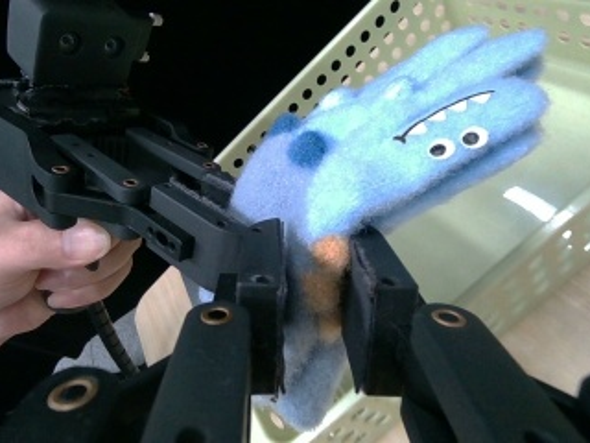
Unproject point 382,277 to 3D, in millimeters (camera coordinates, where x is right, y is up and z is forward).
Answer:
(15, -10, 71)

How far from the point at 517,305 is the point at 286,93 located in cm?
20.6

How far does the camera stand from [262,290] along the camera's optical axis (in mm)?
69

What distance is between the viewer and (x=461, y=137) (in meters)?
0.081

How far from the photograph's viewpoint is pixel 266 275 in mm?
72

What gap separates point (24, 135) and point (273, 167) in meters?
0.093

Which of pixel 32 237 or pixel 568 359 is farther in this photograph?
pixel 568 359

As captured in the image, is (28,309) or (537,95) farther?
(28,309)

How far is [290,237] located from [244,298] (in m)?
0.030

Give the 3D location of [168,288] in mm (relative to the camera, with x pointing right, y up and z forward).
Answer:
(-132, -70, 410)

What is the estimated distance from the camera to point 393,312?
0.224 feet

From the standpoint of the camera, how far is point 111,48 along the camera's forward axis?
0.575ft

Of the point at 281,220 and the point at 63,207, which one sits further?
the point at 63,207

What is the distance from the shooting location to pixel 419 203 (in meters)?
0.088

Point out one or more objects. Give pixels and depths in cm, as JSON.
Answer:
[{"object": "blue glove", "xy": [395, 157], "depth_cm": 8.6}]

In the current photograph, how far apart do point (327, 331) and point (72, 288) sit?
0.481ft

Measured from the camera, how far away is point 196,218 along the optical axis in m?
0.122

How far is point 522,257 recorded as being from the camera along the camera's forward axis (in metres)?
0.158
